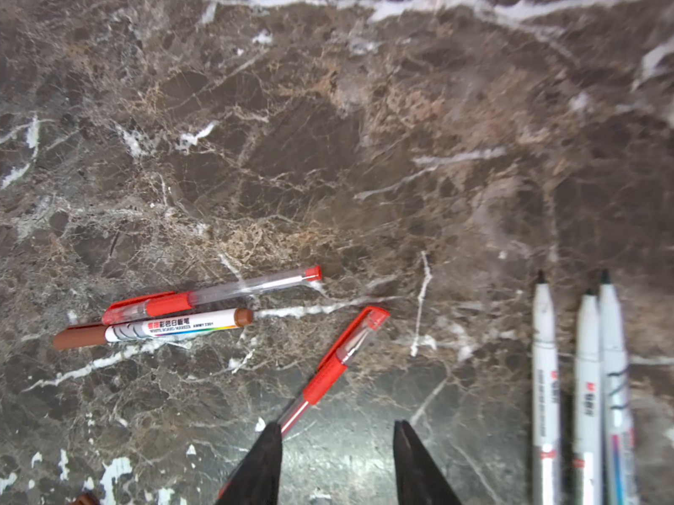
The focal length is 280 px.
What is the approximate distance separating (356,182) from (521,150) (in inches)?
3.47

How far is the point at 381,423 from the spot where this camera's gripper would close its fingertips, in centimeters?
8.5

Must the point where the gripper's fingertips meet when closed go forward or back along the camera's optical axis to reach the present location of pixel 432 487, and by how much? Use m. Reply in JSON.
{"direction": "back", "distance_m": 0.029}

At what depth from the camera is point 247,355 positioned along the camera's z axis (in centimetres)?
17.7

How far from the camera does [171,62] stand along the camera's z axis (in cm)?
18.5

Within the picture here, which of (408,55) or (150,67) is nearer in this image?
(408,55)

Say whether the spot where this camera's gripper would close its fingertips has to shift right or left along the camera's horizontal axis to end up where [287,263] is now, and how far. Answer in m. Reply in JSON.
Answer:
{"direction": "left", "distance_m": 0.029}

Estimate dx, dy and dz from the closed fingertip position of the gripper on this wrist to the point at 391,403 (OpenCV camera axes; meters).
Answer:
(0.033, 0.030, 0.068)

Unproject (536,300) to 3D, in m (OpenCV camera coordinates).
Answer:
(0.102, 0.023, 0.145)

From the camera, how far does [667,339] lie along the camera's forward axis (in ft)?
0.46

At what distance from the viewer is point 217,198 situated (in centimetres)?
18.0

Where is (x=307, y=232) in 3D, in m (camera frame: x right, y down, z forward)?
(-0.018, -0.011, 0.170)

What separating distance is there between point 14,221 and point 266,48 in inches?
8.67

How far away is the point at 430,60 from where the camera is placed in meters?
0.16

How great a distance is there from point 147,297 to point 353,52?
0.625 feet

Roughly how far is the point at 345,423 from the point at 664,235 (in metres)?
0.19

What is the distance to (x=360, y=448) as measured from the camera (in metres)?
0.17

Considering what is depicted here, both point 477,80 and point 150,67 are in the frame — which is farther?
point 150,67

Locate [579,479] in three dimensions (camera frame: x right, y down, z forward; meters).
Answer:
(0.118, 0.103, 0.138)

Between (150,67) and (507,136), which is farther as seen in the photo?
(150,67)

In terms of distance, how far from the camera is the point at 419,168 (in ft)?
0.52

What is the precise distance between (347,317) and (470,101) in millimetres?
131

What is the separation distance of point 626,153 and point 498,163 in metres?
0.06

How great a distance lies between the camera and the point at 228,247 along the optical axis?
17.9 centimetres

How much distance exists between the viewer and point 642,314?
5.53 inches
